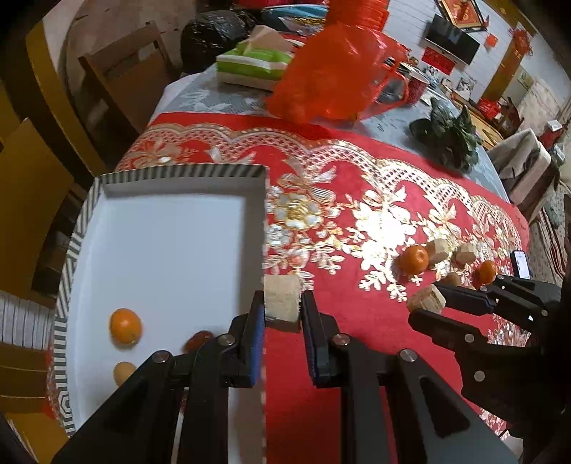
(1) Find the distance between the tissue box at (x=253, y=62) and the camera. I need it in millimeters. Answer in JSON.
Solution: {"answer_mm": 306}
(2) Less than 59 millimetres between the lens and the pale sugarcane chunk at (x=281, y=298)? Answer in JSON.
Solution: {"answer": false}
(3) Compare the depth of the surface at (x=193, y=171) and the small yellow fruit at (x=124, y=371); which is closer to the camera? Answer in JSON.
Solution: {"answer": "small yellow fruit at (x=124, y=371)"}
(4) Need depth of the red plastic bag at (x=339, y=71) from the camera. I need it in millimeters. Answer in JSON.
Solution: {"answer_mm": 223}
